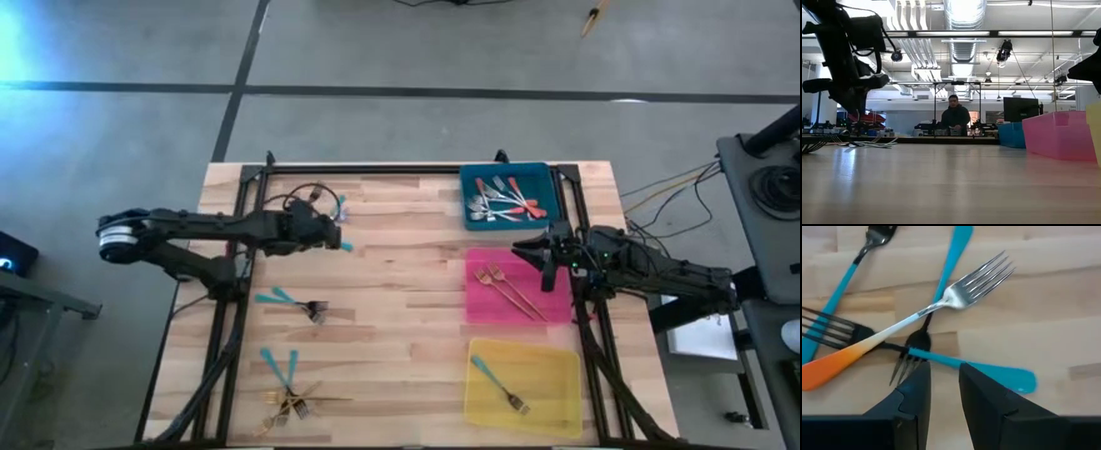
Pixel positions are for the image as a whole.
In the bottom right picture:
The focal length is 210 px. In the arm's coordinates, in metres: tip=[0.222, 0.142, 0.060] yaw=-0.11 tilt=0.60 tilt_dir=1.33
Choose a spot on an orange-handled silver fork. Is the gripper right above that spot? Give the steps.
Orange-handled silver fork: at (892, 330)
Spot straight below the gripper: (931, 377)
Gap right in the picture: about -0.034 m
Gap up in the picture: about 0.042 m
Picture right, in the arm's axes = (cos(yaw), sin(yaw)) = (cos(-0.11), sin(-0.11)) = (0.994, -0.110)
Picture up, in the arm's axes = (-sin(yaw), cos(yaw)) = (0.110, 0.994)
Move = gap right * picture right + gap up * picture up = -0.034 * (0.994, -0.110) + 0.042 * (0.110, 0.994) = (-0.029, 0.045) m
Goal = tip + move = (0.222, 0.142) + (-0.029, 0.045) = (0.193, 0.187) m
Distance to move = sqrt((-0.029)^2 + 0.045^2) = 0.054 m
Lined up (within 0.02 m)? 0.054 >= 0.02, so no
